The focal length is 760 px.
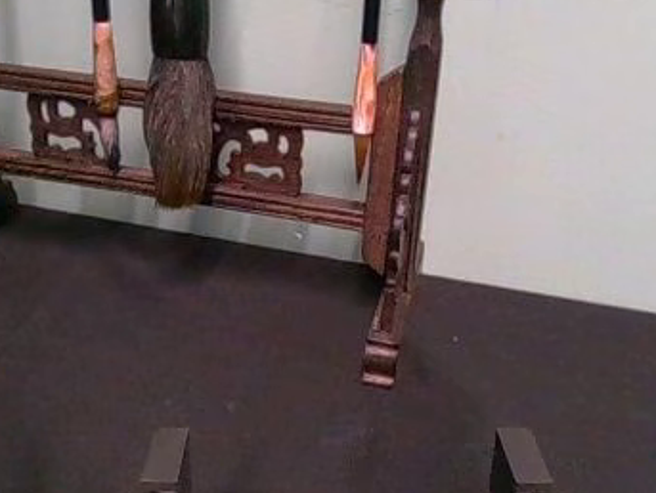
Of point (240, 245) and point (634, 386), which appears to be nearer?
point (634, 386)

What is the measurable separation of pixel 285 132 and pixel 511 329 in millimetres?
143

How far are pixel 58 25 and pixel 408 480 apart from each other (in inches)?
12.00

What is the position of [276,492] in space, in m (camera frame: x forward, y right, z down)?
(0.269, -0.018, 0.087)

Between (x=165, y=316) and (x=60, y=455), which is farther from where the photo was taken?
(x=165, y=316)

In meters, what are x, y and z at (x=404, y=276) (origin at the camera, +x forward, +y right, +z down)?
(0.331, 0.033, 0.013)

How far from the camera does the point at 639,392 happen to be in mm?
329

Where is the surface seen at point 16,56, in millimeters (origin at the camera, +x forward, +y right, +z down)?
(427, -181, -111)

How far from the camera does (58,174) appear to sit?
37.4cm

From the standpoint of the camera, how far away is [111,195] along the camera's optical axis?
450 mm

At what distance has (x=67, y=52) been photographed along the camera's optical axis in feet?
1.36

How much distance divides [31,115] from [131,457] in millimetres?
184

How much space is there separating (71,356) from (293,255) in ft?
0.45

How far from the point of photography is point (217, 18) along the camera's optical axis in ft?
1.24

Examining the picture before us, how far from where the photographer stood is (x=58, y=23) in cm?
40.9

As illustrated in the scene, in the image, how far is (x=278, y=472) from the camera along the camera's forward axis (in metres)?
0.28

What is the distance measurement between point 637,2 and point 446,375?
18.3cm

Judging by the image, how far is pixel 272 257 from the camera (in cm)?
41.9

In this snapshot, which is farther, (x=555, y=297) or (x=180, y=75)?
(x=555, y=297)

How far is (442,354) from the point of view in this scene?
0.35 metres

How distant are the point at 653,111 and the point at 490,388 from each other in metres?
0.15
